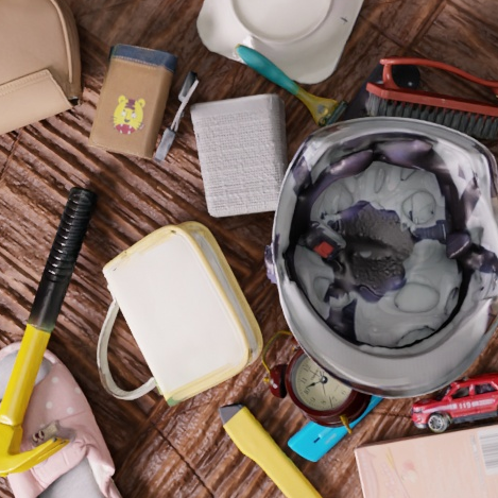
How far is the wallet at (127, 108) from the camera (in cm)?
103.5
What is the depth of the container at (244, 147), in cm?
99.4
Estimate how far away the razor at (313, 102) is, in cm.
101.9
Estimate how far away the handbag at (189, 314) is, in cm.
100.8
